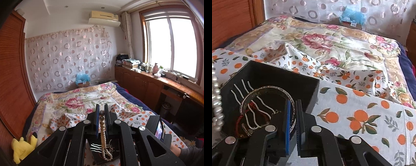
**Can you tell how much farther the camera is from pixel (349, 25) than from pixel (278, 158)? A rough figure will do.**
by 58in

**So how far away from us is the bed at pixel (365, 118) in this picture? A rough figure will do.**
It's about 8in away.

**Range to the box at pixel (272, 75)? A rough figure will do.**
Close to 8in.

**Which object has the greater depth, the orange-print cloth at pixel (376, 114) or pixel (310, 62)?**
Pixel (310, 62), I'd say.

**Distance to pixel (370, 6) exceeds distance to pixel (322, 46) by how much? A rough figure will do.**
Depth difference is 22in.

**Let me know the depth of pixel (314, 35). A rough figure will do.**
42in.

